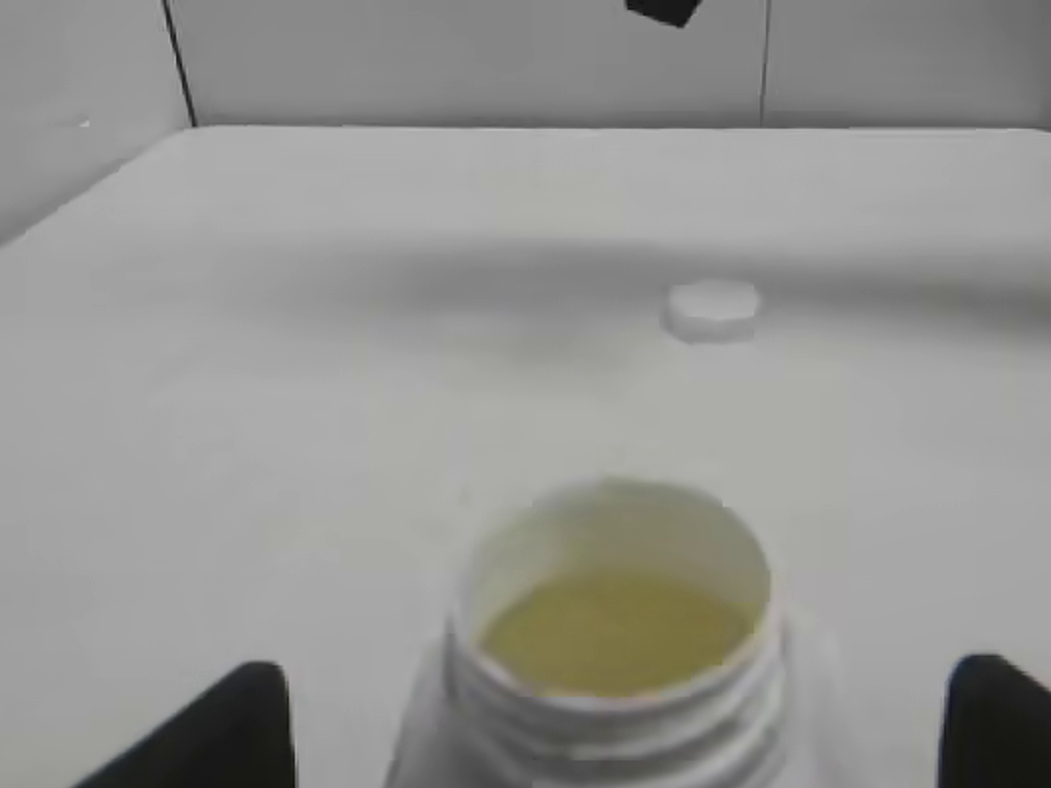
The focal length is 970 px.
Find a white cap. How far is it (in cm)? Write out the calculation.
Location: (707, 311)
Edges: (666, 310), (759, 310)
Size in the image = 759 − 666 = 93 px
Physical size ≈ 3.8 cm
Depth = focal length × physical size ÷ size in the image = 970 × 3.8 ÷ 93 = 39.6 cm
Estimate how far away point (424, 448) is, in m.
0.326
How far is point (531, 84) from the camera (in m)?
0.605
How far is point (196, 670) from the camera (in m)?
0.252
